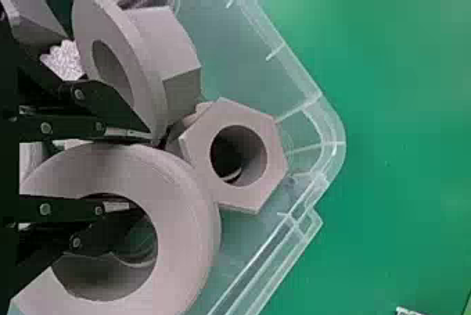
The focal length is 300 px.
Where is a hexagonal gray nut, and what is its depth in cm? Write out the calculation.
Pixel: (230, 126)
Endpoints: (201, 116), (273, 189)
Size in the image = √((273 - 201)² + (189 - 116)²) = 103 px
Actual size ≈ 8.4 cm
Distance from the camera = focal length × actual size / size in the image = 300 × 8.4 / 103 = 24.5 cm
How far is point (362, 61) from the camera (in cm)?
48.2
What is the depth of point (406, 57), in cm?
54.1
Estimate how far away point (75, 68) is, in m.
0.233
